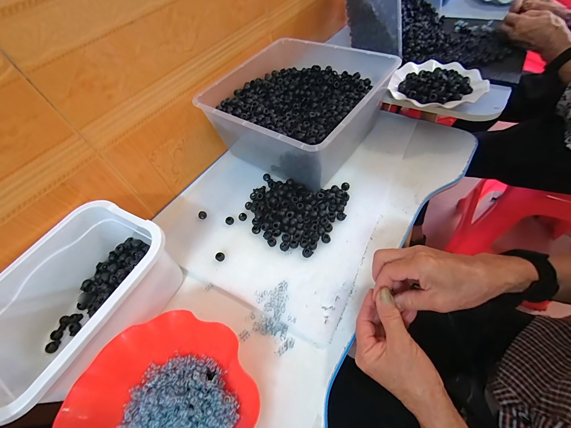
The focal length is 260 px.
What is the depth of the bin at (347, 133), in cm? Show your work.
Endpoints: (196, 94), (347, 160)
Real span: about 34.1 cm
Span in pixels = sqrt((347 - 196)^2 + (160 - 94)^2) = 165 px
Depth = focal length * real span / span in pixels = 260 * 34.1 / 165 = 53.7 cm
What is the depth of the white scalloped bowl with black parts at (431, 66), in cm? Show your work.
Endpoints: (386, 88), (490, 84)
Real span: about 21.2 cm
Span in pixels = sqrt((490 - 386)^2 + (88 - 84)^2) = 104 px
Depth = focal length * real span / span in pixels = 260 * 21.2 / 104 = 53.0 cm
